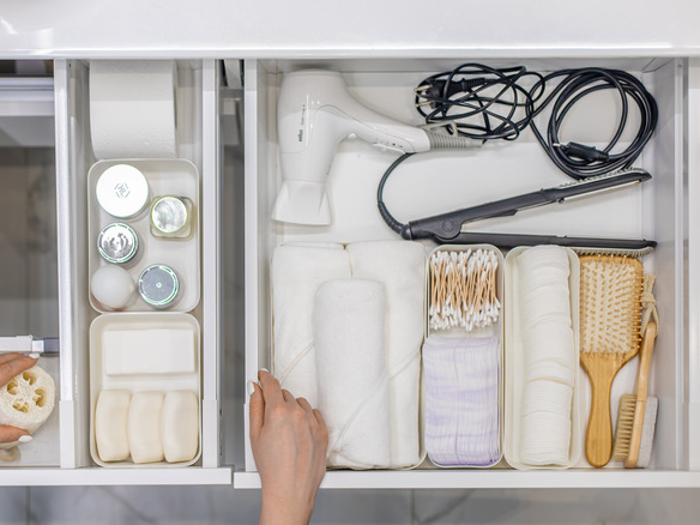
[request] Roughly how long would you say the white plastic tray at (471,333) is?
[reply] 22.1 centimetres
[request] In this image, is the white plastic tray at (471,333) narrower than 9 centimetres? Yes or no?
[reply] yes
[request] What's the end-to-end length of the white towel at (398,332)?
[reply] 21.8 centimetres
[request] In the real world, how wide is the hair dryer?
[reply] 15.5 centimetres
